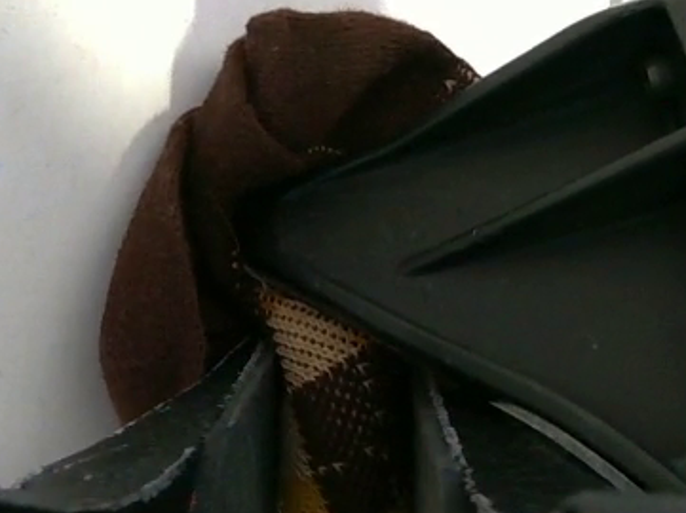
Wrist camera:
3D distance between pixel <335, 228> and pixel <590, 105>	2 inches
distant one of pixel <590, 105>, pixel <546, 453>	pixel <590, 105>
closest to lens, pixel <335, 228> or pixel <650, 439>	pixel <650, 439>
